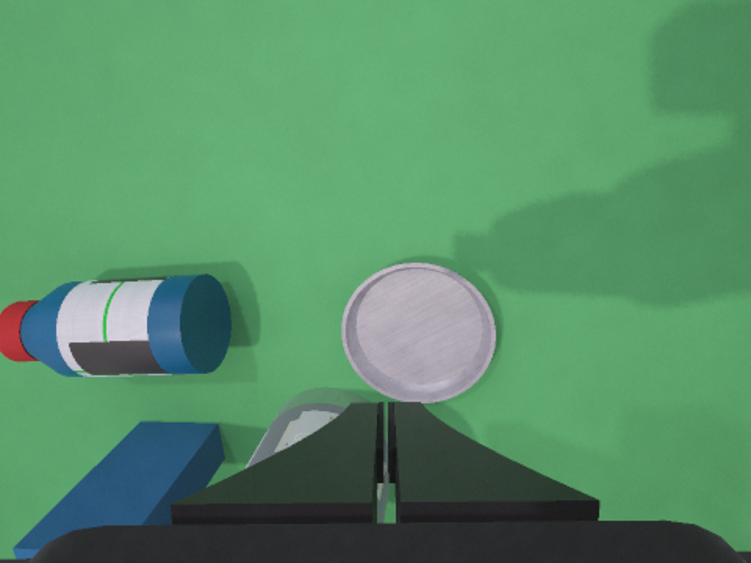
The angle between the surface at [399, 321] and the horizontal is 0°.
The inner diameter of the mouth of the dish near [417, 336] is 6.9 cm.
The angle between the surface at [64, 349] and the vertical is 89°.
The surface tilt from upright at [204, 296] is 0°.
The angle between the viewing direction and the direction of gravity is 21°.
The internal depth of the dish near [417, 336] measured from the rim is 0.9 cm.
